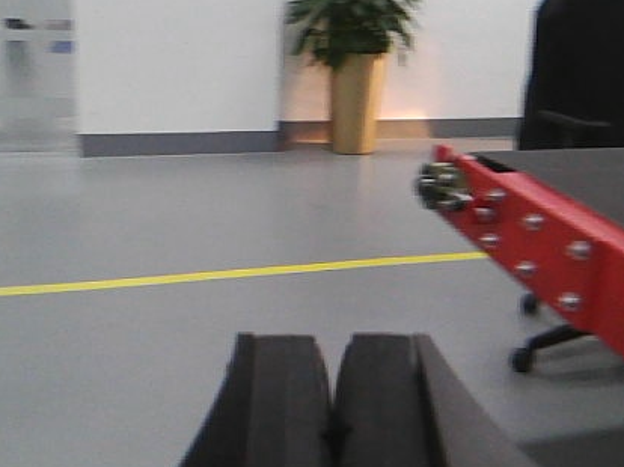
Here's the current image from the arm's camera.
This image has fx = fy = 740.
### Less than 6.3 feet from the camera: is that where the surface at (x=362, y=267) is? Yes or no?
no

### Report the point-to-point distance between the surface at (x=276, y=402) and the surface at (x=41, y=318). Measure in feet.
7 feet or so.

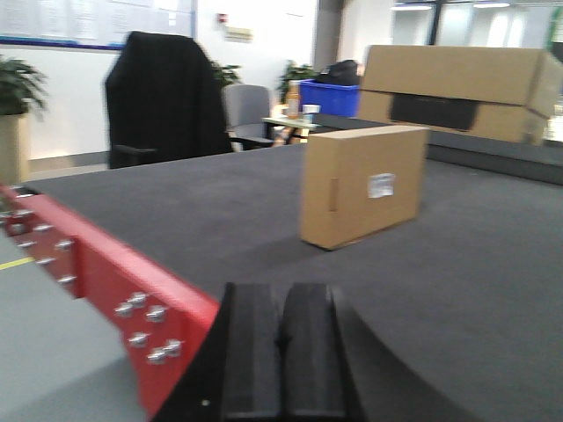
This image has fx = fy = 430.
### Less than 0.8 feet from the camera: is that where the surface at (x=356, y=200) is? Yes or no?
no

### Report the point-to-point distance between the surface at (x=150, y=236) and the surface at (x=541, y=184). Measure in feet.
3 feet or so.

